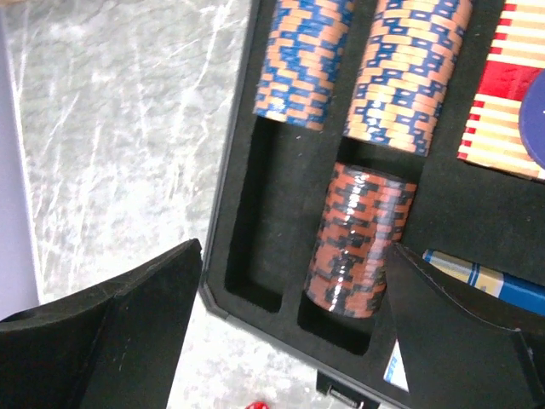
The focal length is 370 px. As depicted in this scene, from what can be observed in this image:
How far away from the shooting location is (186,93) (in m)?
0.296

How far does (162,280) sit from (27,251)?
0.485 metres

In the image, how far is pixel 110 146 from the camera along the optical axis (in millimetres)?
355

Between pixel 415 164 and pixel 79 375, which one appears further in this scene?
pixel 415 164

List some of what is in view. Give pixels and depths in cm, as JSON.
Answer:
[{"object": "blue deck", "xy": [517, 294], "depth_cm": 13.8}, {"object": "red deck", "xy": [526, 51], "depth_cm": 12.7}]

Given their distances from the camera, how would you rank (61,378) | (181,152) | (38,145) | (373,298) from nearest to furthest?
(61,378), (373,298), (181,152), (38,145)

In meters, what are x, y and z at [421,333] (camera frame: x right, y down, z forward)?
(0.041, 0.035, 0.097)

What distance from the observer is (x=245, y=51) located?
0.199 m

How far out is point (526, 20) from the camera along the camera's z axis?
127 mm

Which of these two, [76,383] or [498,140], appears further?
[498,140]

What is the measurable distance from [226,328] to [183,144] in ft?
0.520

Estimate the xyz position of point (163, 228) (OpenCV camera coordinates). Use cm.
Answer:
(-9.6, 2.2, 33.8)

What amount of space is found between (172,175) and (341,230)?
197 millimetres

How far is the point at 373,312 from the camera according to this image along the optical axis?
0.173 meters

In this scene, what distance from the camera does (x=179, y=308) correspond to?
127 mm

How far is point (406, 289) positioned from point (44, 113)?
1.357 ft

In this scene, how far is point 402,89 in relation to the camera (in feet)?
0.474

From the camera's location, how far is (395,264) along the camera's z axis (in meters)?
0.128
